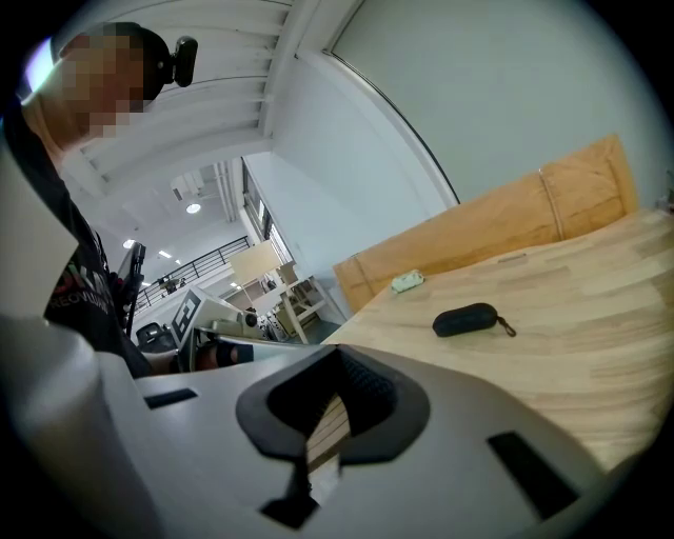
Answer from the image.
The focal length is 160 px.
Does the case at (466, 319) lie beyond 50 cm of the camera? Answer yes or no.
no
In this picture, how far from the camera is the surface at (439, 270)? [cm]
Estimated at 75.7 cm.
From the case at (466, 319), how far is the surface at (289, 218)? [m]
About 2.175 m apart.
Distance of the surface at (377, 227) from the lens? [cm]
105.7 cm.
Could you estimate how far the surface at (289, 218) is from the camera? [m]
About 2.090 m from the camera.
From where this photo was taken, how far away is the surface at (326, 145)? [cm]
Depth: 103.0 cm.
